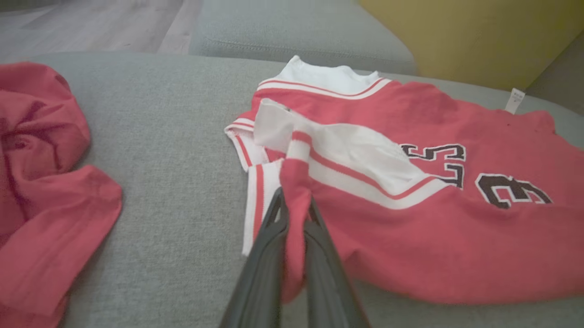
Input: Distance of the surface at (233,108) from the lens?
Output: Approximately 22.0 cm.
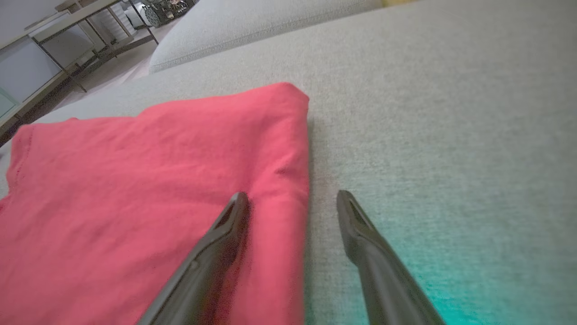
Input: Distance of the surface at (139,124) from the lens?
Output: Approximately 12.7 cm.
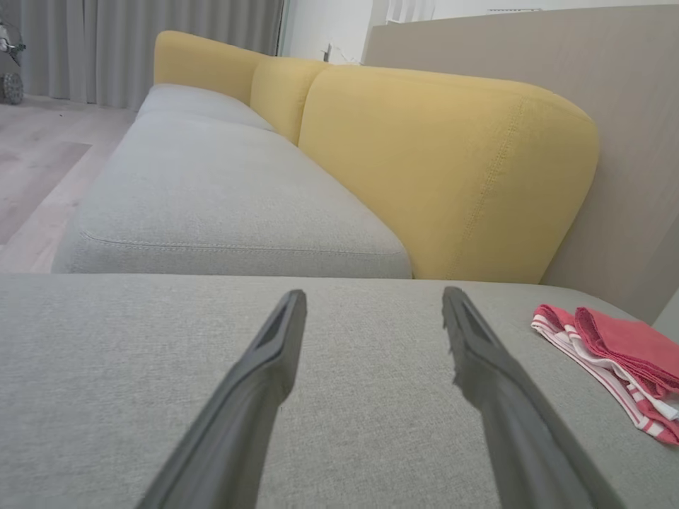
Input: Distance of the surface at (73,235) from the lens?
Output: Approximately 48.3 cm.
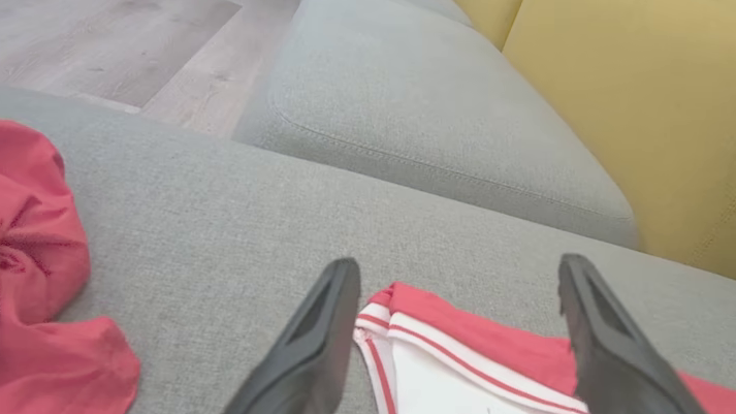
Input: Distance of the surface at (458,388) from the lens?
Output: Approximately 21.6 cm.
